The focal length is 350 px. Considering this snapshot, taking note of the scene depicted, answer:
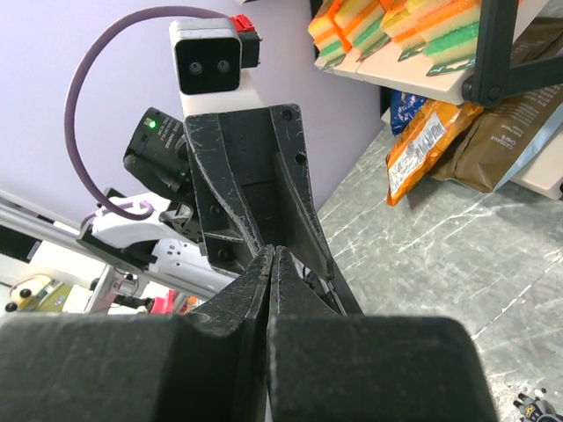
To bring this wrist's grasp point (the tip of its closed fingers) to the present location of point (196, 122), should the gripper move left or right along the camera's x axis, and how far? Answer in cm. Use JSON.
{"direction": "left", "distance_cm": 5.1}

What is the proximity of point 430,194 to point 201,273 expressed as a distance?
0.416 m

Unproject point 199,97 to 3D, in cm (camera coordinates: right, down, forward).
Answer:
(-6.1, -7.7, 23.6)

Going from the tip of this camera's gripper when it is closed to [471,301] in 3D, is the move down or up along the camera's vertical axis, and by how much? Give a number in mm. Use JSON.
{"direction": "down", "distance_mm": 102}

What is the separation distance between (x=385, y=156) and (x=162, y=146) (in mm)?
577

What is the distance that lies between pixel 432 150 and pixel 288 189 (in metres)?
0.413

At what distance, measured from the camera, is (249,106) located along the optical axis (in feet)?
0.797

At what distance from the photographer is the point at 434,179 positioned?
1.999 ft

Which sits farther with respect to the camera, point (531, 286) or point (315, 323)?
point (531, 286)

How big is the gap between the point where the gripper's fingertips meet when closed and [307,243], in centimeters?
5.0

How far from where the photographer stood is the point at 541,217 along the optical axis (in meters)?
0.427

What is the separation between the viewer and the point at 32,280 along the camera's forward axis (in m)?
2.773

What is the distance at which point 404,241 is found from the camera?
0.601 m

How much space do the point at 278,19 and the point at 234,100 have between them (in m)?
0.557

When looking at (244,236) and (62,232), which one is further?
(62,232)

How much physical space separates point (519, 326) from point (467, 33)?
1.055 ft

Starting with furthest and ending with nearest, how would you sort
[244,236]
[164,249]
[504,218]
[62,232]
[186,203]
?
[62,232], [164,249], [504,218], [186,203], [244,236]

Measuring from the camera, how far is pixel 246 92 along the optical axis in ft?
0.803

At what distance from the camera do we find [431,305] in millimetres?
498

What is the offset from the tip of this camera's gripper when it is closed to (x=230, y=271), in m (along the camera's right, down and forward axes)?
(-0.031, 0.022, 0.074)

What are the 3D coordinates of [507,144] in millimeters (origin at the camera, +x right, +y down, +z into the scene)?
(284, -84, 444)

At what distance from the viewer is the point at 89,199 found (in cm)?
74.9

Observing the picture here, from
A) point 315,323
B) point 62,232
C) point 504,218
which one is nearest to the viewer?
point 315,323

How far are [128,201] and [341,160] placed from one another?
551 millimetres

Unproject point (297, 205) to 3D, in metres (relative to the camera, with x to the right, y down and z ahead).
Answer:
(0.006, -0.002, 0.200)

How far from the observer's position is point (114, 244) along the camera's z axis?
512 mm

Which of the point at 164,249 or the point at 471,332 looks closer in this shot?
the point at 471,332
